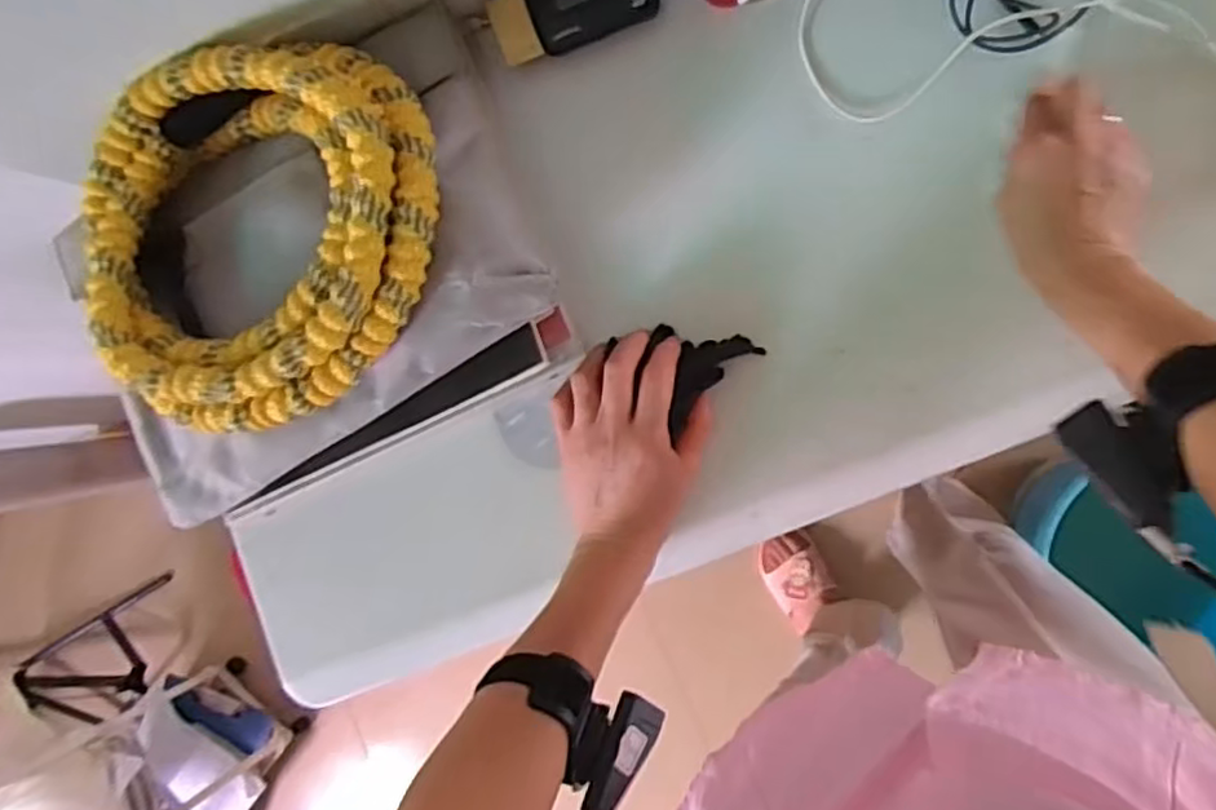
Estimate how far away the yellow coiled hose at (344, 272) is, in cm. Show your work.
Edge pixels: (259, 45), (259, 431)
Actual size ≈ 25.2 cm
Size in the image = 431 - 45 = 386 px
Focal length ≈ 800 px
Depth = focal length * actual size / size in the image = 800 * 25.2 / 386 = 52.2 cm
